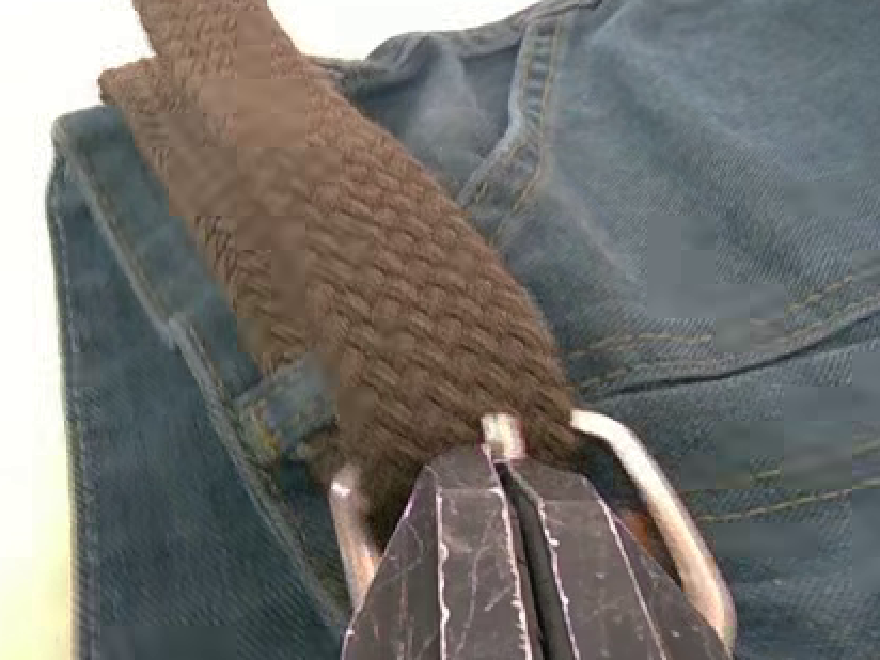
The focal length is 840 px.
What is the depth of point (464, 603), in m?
0.07
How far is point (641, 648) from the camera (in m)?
0.06
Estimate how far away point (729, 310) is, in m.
0.16
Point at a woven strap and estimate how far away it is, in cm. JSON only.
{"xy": [340, 253], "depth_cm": 11.9}
